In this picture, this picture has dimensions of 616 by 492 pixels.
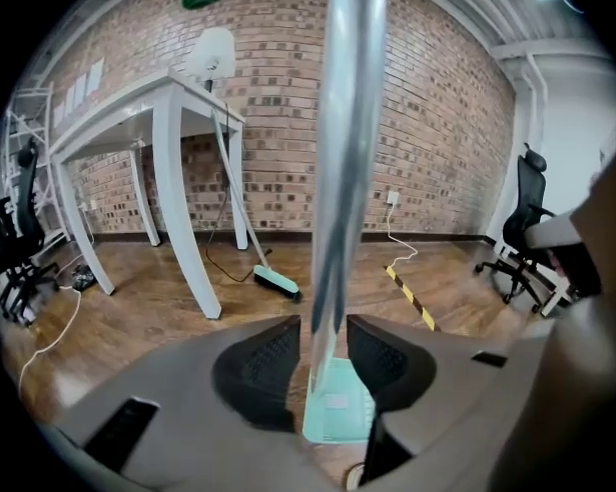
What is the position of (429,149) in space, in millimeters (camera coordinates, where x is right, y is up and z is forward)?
(850, 688, 771)

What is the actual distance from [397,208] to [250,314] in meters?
1.121

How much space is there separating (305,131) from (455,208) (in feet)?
4.855

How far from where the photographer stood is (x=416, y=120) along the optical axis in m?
0.667

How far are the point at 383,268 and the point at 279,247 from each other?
25.77 inches

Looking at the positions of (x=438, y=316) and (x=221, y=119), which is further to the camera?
(x=438, y=316)

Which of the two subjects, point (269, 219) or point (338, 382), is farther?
point (269, 219)

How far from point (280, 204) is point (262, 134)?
40.6 cm

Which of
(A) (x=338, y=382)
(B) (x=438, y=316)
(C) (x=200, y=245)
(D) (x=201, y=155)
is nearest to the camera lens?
(A) (x=338, y=382)

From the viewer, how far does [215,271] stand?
0.723 metres

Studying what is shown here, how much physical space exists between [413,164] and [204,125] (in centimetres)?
119.8

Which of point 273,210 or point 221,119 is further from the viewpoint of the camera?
point 273,210

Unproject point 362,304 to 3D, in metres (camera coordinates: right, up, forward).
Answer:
(0.235, -0.258, 0.615)

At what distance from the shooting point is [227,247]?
923 mm

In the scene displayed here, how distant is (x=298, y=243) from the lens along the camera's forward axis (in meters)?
1.026

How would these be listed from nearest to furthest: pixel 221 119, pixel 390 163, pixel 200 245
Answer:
pixel 221 119 → pixel 390 163 → pixel 200 245

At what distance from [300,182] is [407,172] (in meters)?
0.732

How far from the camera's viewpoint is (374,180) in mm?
867

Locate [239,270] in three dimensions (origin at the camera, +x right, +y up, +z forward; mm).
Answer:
(-355, -128, 752)

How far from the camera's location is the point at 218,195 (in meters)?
0.807

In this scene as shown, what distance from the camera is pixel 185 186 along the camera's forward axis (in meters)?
0.737

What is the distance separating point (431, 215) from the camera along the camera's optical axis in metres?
1.054

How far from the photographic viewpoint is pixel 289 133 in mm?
690
